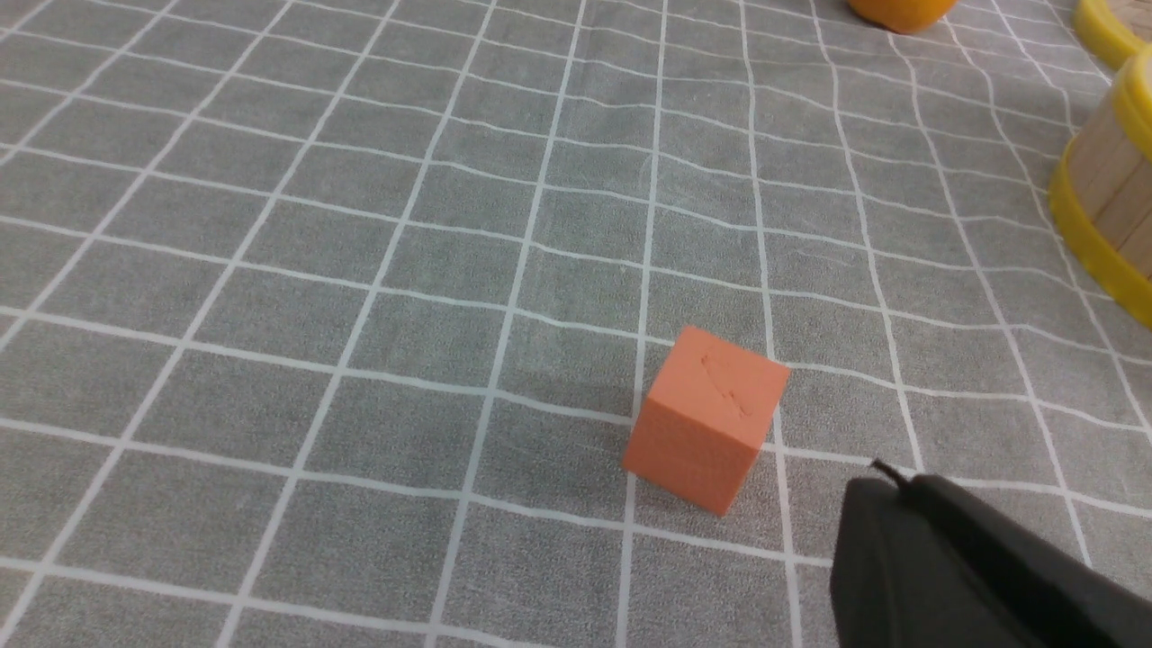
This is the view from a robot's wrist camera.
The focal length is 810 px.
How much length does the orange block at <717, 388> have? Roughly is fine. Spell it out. two inches
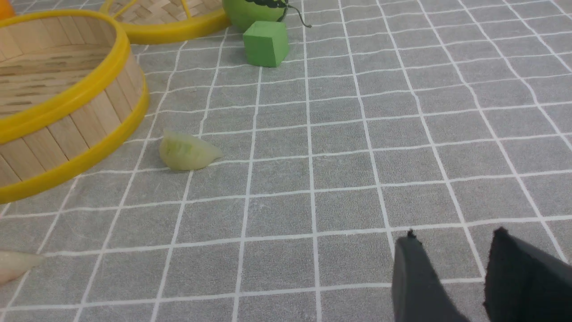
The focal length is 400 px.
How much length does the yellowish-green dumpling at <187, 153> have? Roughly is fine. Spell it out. two inches
